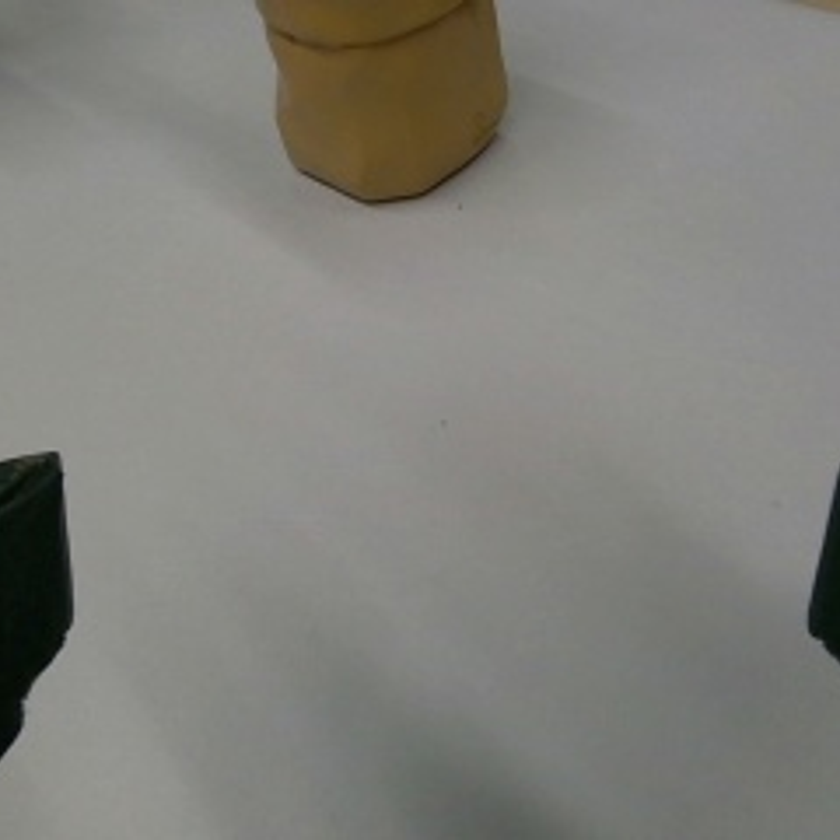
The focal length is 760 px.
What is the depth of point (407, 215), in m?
0.27
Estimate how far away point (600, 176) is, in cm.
26.8
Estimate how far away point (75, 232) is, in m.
0.29
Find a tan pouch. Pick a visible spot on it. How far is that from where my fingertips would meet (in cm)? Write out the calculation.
Where the fingertips would meet: pixel (423, 464), depth ≈ 11.2 cm
Tan pouch: pixel (393, 78), depth ≈ 23.7 cm
Forward = object depth - fingertip depth = 23.7 - 11.2 = 12.5 cm
Right of the fingertips ≈ 0.1 cm
Down from the fingertips ≈ -11.3 cm
Distance = √(forward² + right² + down²) = √(12.5² + 0.1² + (-11.3)²) = 16.9 cm
